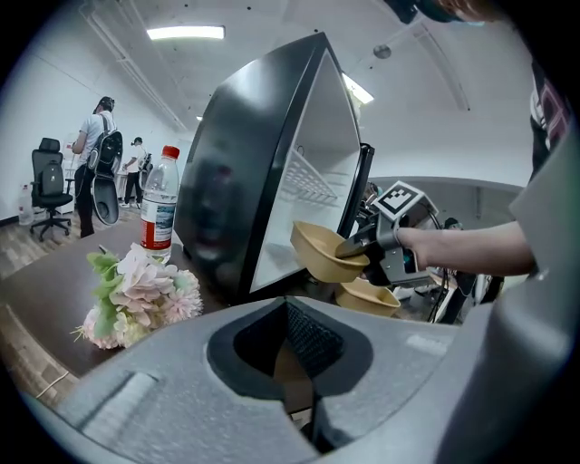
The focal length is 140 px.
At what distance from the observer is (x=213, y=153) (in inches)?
8.26

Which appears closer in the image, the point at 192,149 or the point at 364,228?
the point at 364,228

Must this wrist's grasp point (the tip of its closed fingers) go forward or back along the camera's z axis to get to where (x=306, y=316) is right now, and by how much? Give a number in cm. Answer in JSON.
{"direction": "back", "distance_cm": 3.2}

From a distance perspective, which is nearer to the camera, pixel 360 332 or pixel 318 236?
pixel 360 332

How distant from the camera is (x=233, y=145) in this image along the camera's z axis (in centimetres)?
17.5

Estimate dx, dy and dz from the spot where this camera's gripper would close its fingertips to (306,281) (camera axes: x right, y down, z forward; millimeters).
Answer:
(43, 84, 240)

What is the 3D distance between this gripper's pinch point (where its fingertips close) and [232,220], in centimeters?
11.7

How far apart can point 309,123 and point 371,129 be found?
3.196 m

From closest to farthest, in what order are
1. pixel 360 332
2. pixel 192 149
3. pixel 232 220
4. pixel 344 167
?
pixel 360 332 < pixel 232 220 < pixel 192 149 < pixel 344 167

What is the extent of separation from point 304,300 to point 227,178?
0.593 feet

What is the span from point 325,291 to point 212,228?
305 mm

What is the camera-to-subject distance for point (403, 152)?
1.906 meters

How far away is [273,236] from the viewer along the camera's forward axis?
0.496 metres

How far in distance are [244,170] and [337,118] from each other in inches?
13.21

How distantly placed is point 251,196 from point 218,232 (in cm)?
8.0

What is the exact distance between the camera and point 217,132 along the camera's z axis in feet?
0.695

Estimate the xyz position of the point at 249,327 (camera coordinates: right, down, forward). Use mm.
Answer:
(-21, 55, 66)

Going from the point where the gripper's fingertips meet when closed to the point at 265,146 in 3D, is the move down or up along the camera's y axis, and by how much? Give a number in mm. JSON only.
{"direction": "up", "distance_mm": 149}

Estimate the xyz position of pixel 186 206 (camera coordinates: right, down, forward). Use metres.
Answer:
(-0.233, -0.055, 0.271)

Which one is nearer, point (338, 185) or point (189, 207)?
point (189, 207)

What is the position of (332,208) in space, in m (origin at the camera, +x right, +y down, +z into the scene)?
(0.164, -0.078, 0.487)

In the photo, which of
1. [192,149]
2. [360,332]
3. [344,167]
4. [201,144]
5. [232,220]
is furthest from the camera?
[344,167]

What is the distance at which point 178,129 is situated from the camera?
9.606ft

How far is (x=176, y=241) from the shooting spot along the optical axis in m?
0.324

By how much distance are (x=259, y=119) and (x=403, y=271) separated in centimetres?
28.0

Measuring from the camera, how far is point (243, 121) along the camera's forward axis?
0.168m

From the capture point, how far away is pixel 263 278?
0.216 m
